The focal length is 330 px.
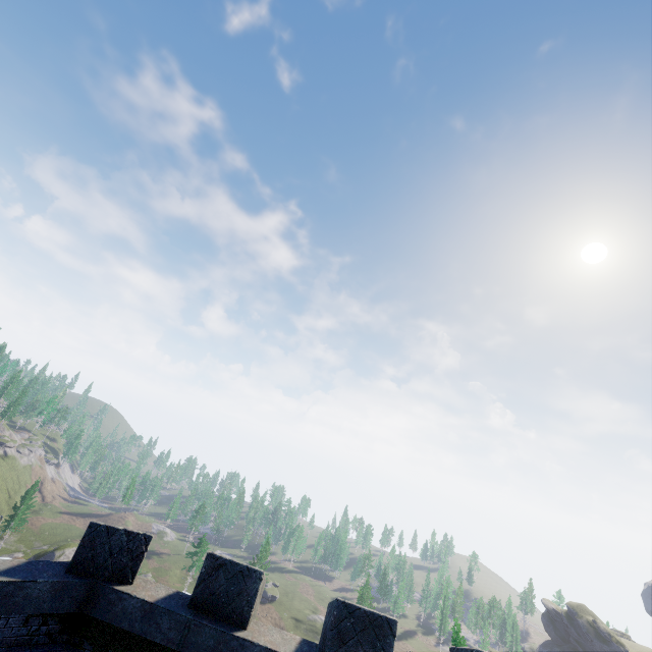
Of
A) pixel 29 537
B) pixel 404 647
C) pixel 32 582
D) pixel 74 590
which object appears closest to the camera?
pixel 32 582

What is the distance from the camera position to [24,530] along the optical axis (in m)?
73.1

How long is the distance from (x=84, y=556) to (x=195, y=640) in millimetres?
2901

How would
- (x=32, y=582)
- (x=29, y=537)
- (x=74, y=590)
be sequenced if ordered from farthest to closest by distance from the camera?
(x=29, y=537)
(x=74, y=590)
(x=32, y=582)

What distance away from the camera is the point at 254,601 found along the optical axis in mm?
6957

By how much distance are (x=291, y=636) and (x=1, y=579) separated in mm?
5708

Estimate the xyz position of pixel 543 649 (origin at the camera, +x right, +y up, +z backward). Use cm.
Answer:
(4941, -7348, -7406)

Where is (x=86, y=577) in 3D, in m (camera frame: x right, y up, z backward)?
(-5.03, -5.27, -6.84)

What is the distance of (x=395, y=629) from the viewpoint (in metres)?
6.79

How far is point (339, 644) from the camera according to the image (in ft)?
21.9

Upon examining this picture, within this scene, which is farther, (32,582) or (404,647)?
(404,647)

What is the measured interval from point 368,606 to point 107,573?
84.1 metres

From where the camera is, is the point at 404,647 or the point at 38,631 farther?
the point at 404,647

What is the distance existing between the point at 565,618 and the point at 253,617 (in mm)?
107482

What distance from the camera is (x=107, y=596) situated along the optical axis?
6711 mm

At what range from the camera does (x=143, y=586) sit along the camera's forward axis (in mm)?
7199

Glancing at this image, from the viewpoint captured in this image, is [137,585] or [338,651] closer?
[338,651]

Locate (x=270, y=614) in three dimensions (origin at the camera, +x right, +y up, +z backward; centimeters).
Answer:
(-1269, -6600, -7450)

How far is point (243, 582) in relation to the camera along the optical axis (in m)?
7.08

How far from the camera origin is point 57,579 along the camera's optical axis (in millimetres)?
6449

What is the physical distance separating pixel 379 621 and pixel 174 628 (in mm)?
4164

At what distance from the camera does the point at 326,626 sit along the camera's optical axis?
7289 millimetres

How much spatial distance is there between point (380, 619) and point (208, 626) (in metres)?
3.52
